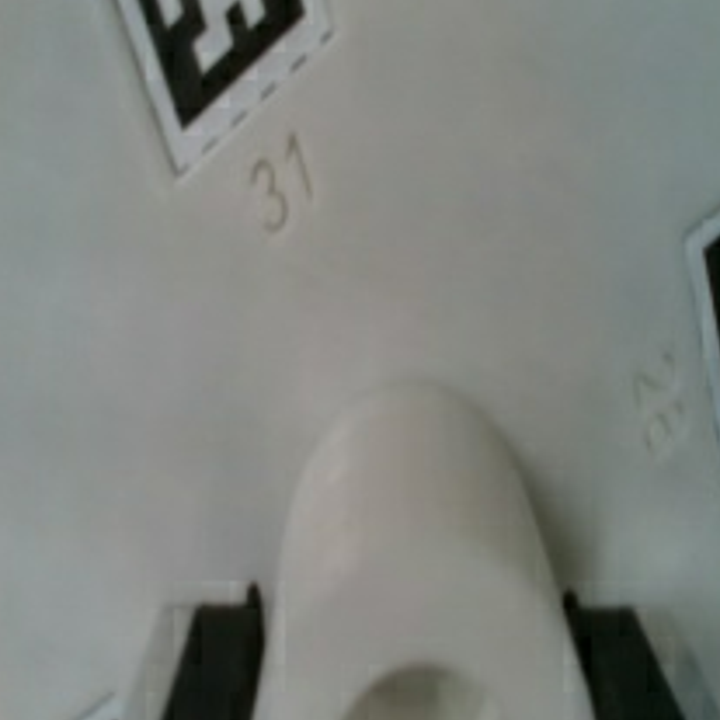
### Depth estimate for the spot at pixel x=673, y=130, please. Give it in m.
0.075 meters

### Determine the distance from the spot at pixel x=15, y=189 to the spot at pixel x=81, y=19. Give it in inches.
0.7 inches

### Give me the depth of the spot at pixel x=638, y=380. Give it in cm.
8.1 centimeters

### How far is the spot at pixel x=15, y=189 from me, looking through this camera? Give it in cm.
7.7 centimeters

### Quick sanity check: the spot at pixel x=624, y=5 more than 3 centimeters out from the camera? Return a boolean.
True

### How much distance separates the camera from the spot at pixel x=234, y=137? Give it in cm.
7.6 centimeters

